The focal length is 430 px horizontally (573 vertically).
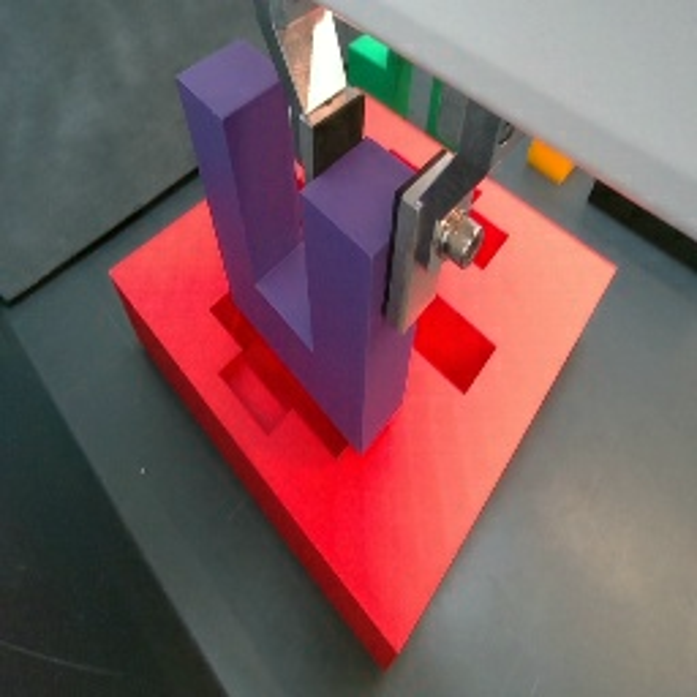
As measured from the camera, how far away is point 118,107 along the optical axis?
348mm

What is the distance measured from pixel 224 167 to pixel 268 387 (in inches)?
5.04

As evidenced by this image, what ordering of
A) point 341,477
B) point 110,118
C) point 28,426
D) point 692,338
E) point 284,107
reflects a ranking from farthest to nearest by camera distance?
point 110,118 → point 692,338 → point 28,426 → point 341,477 → point 284,107

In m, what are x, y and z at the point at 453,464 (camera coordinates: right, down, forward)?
(0.056, 0.042, 0.211)

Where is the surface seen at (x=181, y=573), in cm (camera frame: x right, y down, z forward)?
(-8.8, 9.2, 23.4)

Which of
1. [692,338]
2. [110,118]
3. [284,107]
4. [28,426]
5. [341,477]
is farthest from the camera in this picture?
[110,118]

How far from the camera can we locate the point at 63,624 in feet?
0.512

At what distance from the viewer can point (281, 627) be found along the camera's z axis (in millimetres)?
223

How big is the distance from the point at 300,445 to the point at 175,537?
9.2 cm

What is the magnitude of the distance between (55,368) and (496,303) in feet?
0.972

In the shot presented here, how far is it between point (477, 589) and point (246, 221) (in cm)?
18.9

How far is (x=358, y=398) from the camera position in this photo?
0.178m

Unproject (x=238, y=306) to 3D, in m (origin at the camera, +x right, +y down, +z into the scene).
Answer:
(-0.059, -0.020, 0.245)

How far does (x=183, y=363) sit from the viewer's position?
0.233 metres

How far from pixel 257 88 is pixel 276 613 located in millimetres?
191

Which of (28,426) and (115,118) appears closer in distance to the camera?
(28,426)

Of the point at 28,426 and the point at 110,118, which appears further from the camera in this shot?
the point at 110,118

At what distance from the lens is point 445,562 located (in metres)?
0.189

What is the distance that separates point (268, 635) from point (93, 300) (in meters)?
0.229

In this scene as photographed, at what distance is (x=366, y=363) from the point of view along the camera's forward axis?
158 mm

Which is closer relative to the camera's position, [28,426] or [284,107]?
[284,107]

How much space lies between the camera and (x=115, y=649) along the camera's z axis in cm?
16.8

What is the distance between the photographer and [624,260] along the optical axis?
1.164 feet
